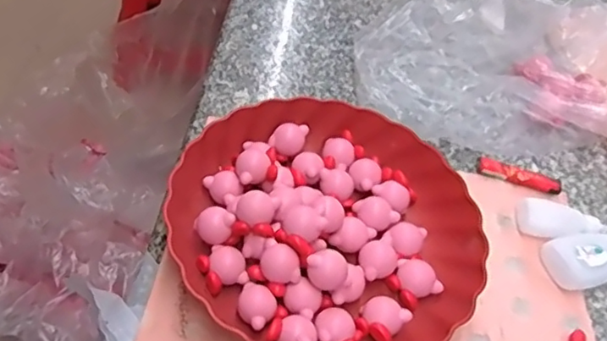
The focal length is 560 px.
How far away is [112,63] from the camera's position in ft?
3.50

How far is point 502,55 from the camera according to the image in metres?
0.66

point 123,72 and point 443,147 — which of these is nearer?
point 443,147

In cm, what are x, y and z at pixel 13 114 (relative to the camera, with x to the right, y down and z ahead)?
(-57.0, -11.1, 104.2)

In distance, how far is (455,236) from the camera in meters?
0.47

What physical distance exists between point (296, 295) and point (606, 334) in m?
0.26

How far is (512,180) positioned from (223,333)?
12.23 inches

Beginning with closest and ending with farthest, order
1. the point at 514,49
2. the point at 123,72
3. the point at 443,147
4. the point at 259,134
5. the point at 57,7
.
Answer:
the point at 259,134, the point at 443,147, the point at 514,49, the point at 123,72, the point at 57,7

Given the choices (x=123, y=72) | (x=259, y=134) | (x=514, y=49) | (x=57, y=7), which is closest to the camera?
(x=259, y=134)

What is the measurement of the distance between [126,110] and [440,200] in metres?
0.79

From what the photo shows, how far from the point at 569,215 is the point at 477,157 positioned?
9.4 centimetres

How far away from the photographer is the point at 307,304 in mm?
417

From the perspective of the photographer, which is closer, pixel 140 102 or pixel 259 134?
pixel 259 134

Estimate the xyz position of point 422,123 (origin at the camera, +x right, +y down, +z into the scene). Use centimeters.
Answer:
(11.5, -4.6, 57.5)

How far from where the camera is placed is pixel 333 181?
49.3cm

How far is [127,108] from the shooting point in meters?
1.11

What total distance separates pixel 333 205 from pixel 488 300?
0.15 m

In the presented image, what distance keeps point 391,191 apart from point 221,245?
15.8cm

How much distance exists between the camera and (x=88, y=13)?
1.66 meters

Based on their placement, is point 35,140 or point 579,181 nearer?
point 579,181

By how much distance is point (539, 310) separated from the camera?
0.48 m

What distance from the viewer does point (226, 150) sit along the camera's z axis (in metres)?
0.49

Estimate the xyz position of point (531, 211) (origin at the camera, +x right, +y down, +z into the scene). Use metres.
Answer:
(0.198, 0.037, 0.526)
